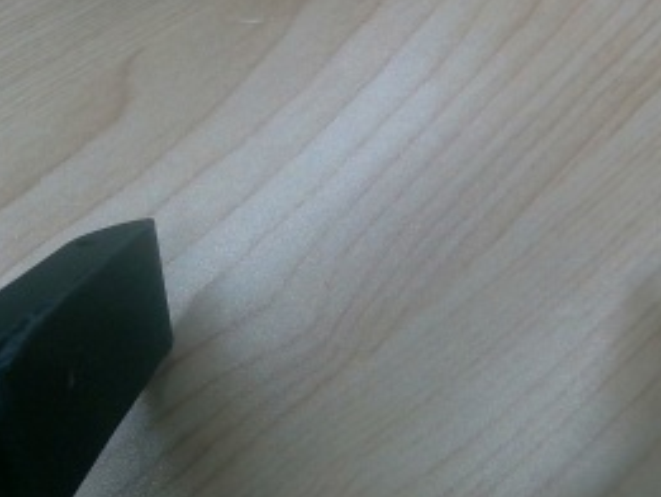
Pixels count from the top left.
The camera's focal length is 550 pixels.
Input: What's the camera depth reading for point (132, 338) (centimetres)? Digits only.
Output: 8.1
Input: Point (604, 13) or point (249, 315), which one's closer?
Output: point (249, 315)
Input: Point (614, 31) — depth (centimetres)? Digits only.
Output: 12.7
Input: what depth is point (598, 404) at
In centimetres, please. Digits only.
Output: 9.3
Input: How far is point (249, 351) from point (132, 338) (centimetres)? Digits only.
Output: 2.7
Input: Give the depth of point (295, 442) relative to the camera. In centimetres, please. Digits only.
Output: 9.6
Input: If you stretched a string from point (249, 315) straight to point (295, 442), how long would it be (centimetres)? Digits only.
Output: 2.5
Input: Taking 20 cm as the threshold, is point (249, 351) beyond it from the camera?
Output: nope
